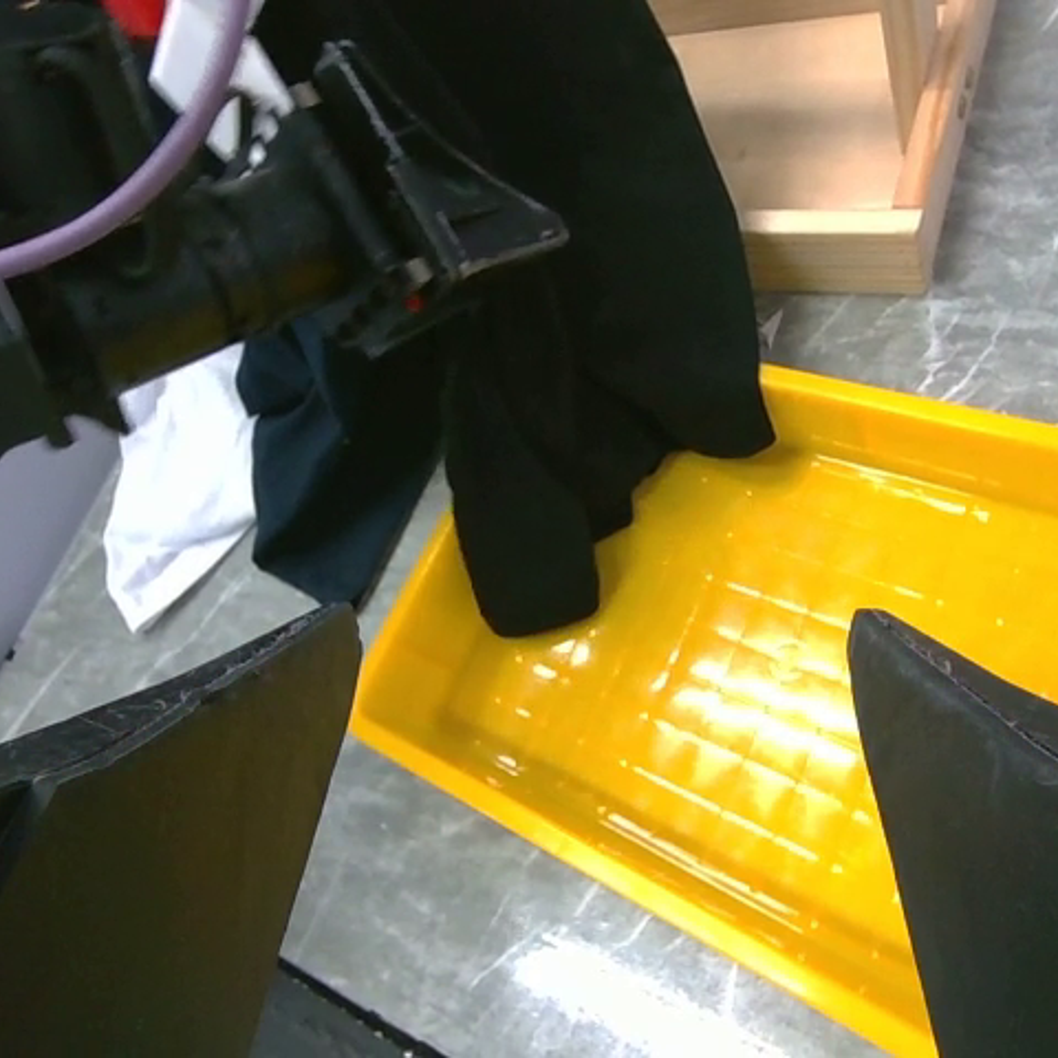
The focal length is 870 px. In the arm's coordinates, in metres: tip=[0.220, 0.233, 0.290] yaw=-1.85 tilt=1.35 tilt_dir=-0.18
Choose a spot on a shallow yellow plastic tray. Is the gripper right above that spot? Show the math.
Shallow yellow plastic tray: pixel (668, 743)
Going straight down, the gripper lands at: (875, 821)
Offset right in the picture ≈ -0.095 m
Offset up in the picture ≈ 0.040 m
Picture right, in the arm's axes = (cos(yaw), sin(yaw)) = (cos(-1.85), sin(-1.85)) = (-0.276, -0.961)
Picture up, in the arm's axes = (-sin(yaw), cos(yaw)) = (0.961, -0.276)
Move = offset right · picture right + offset up · picture up = -0.095 · (-0.276, -0.961) + 0.040 · (0.961, -0.276) = (0.065, 0.080) m
Goal = tip + move = (0.220, 0.233) + (0.065, 0.080) = (0.285, 0.313) m
Length of the move = √(0.065² + 0.080²) = 0.103 m
Lined up (within 0.02 m)? 0.103 ≥ 0.02, so no
